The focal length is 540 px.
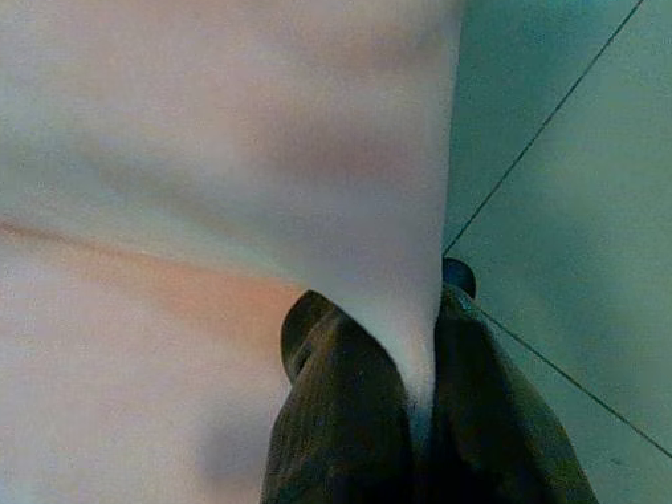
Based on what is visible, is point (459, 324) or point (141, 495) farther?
point (141, 495)

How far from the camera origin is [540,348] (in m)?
0.60

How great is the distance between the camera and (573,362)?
0.60 meters

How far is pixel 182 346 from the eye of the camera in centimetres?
11.3

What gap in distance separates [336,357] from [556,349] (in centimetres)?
59.7

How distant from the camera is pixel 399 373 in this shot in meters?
0.07

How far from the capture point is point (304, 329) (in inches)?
3.02

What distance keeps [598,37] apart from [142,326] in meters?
0.66

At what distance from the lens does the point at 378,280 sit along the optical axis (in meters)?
0.07

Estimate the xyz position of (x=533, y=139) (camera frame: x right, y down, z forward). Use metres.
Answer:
(0.227, -0.129, 0.616)

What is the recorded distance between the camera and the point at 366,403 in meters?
0.06

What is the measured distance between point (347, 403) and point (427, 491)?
16 millimetres

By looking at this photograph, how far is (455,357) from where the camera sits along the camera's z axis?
66mm

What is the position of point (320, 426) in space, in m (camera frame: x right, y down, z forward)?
(-0.002, 0.020, 0.062)

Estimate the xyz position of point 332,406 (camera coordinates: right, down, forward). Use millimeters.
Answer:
(0, 18, 62)

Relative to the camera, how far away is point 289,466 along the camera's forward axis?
2.47 inches

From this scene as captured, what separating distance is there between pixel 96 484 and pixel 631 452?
24.58 inches
